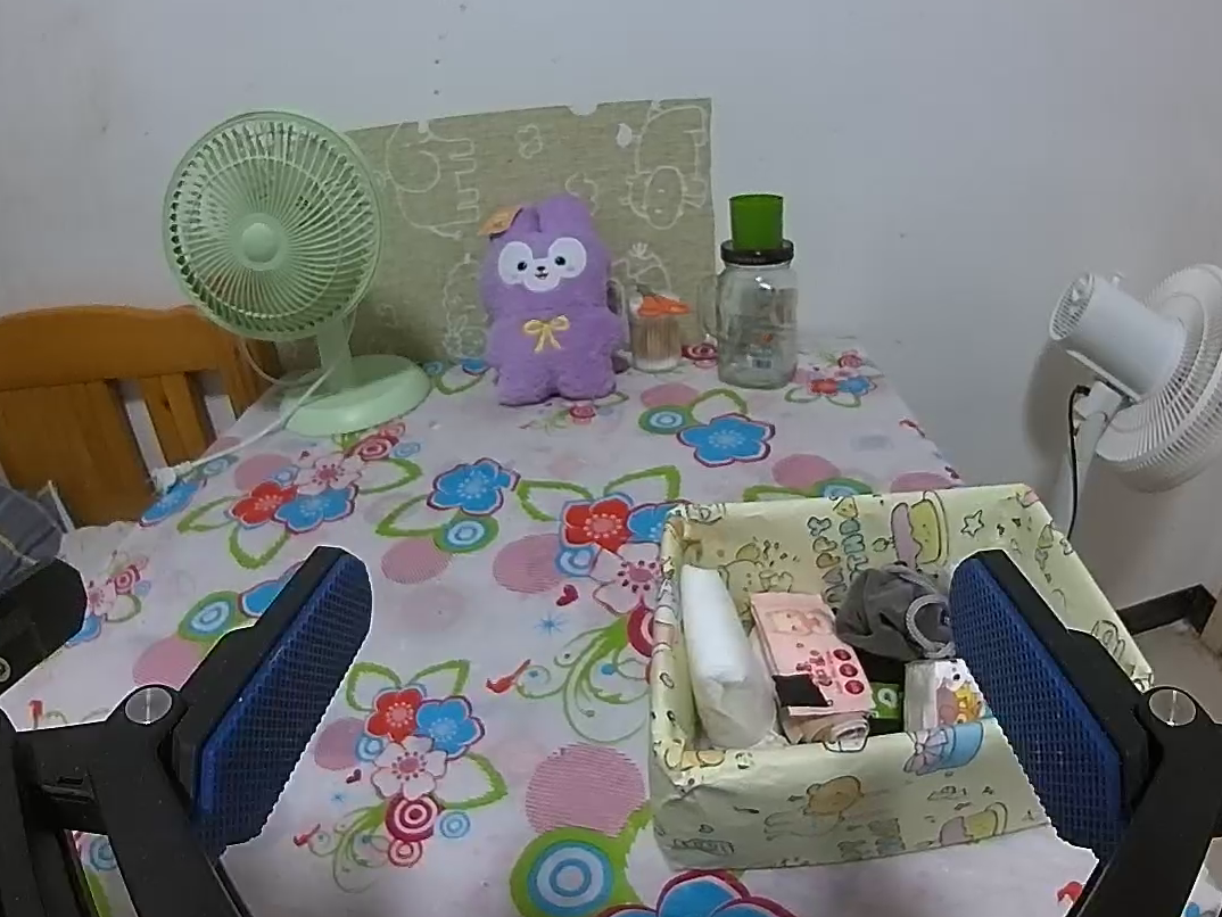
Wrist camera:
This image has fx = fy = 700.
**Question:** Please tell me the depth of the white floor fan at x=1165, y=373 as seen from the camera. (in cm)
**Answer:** Maybe 65.3 cm.

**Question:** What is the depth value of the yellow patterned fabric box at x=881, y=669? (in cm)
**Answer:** Roughly 29.5 cm.

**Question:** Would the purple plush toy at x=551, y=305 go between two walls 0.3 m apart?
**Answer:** yes

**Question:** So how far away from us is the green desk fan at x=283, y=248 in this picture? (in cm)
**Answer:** Somewhere near 54.1 cm.

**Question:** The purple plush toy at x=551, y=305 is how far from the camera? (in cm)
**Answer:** It's about 68.5 cm away.

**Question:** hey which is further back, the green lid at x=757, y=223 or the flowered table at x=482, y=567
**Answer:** the green lid

